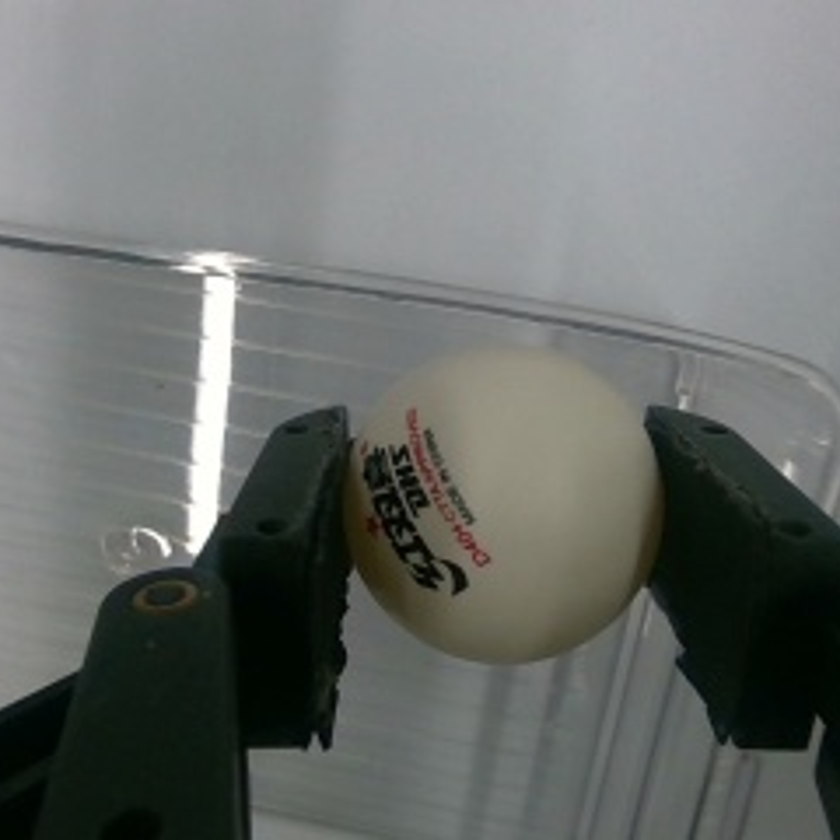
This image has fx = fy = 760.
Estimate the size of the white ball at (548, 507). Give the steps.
Physical size ≈ 3.5 cm
Endpoints: (344, 507), (659, 507)
Apparent size = 659 - 344 = 315 px
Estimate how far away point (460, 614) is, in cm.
7.6
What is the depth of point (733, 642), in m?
0.07
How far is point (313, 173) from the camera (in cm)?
17.5
